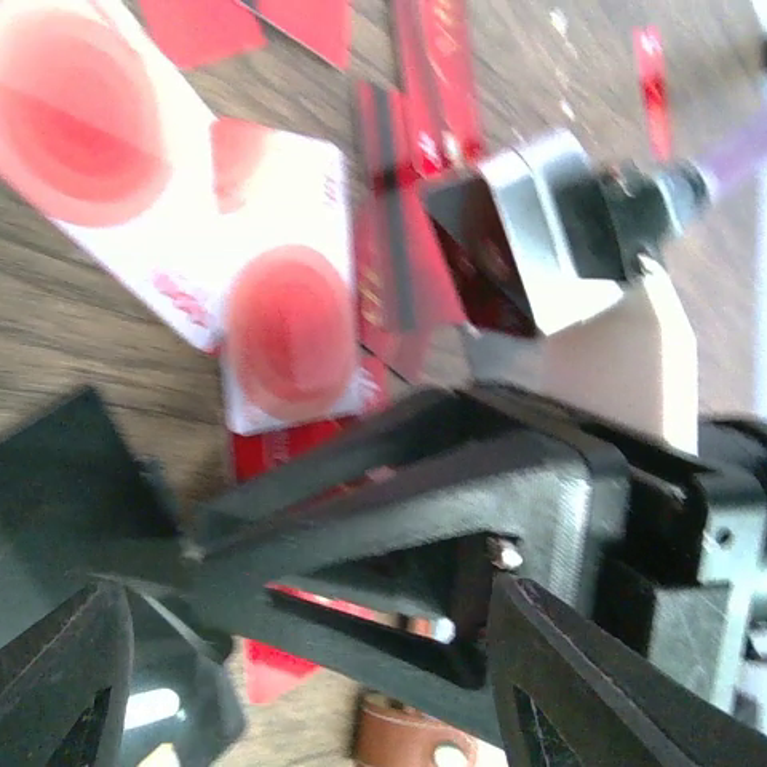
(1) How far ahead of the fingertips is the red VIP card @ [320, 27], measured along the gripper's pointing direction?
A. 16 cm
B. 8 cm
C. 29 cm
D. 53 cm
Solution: A
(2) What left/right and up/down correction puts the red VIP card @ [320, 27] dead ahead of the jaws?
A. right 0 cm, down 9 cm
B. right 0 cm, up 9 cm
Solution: B
